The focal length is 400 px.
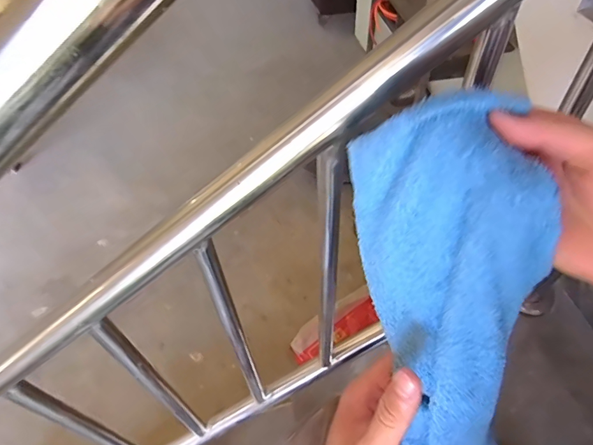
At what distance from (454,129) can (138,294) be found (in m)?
1.624

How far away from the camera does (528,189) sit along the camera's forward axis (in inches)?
7.48

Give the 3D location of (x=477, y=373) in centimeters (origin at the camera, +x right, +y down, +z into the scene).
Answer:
(12.1, 10.0, 26.4)

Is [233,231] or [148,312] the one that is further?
[233,231]

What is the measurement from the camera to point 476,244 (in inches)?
8.17

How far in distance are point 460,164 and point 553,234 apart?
65 mm

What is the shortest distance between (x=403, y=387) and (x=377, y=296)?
0.216 feet

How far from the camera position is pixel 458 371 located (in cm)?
25.5

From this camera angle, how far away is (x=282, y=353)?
65.68 inches

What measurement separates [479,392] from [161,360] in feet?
5.251

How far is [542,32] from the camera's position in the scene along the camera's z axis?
0.568 metres

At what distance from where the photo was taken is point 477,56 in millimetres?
268

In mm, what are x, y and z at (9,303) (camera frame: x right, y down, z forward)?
(-1229, 342, 1953)

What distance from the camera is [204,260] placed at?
1.258 feet

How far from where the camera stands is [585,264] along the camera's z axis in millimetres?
216

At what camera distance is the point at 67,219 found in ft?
6.996

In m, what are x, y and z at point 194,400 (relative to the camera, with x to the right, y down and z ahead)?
(-0.366, 0.649, 1.611)

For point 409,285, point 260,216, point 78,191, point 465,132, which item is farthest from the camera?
point 78,191

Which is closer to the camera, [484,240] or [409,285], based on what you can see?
[484,240]

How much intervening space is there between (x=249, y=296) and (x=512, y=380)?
1.272 m

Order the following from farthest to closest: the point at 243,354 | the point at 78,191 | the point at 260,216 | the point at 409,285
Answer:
the point at 78,191
the point at 260,216
the point at 243,354
the point at 409,285

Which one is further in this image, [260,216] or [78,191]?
[78,191]

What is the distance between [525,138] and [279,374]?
1.597 meters
